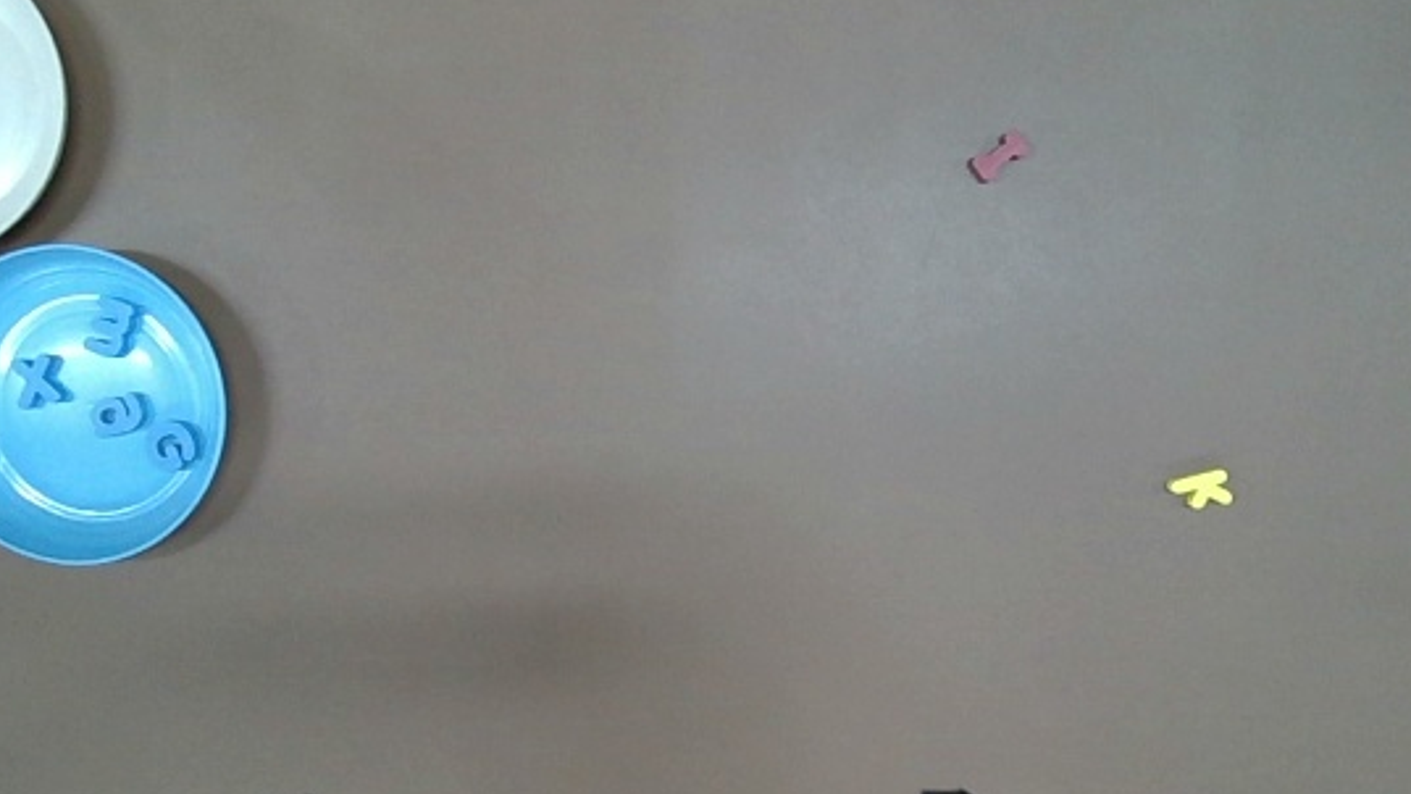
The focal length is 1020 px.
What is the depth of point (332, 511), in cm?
64.8
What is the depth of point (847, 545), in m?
0.635
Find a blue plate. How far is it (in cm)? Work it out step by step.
Pixel: (67, 377)
Edge pixels: (69, 245), (69, 563)
Size in the image = 563 - 245 = 318 px
True size: about 19.8 cm
Depth = focal length * true size / size in the image = 1020 * 19.8 / 318 = 63.5 cm
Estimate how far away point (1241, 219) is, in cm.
60.6
